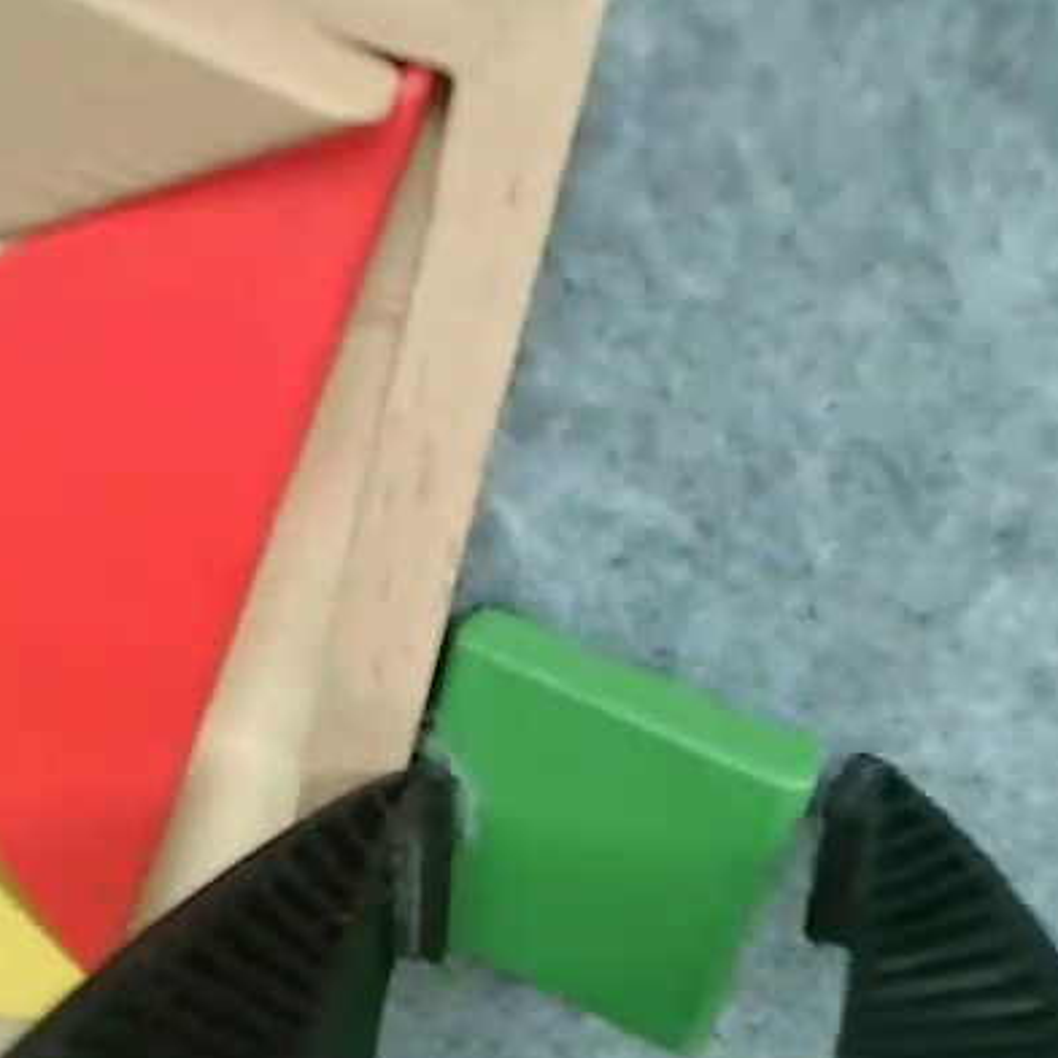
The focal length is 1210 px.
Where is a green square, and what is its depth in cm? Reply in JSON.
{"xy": [616, 856], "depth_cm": 11.5}
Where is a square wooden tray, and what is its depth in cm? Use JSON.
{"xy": [500, 265], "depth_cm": 9.3}
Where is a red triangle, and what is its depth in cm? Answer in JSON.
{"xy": [66, 533], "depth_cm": 10.3}
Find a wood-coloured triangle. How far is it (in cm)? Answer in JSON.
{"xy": [39, 49], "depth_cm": 8.7}
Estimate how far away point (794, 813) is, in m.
0.109
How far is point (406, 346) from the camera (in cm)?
9.6
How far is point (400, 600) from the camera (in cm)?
10.6
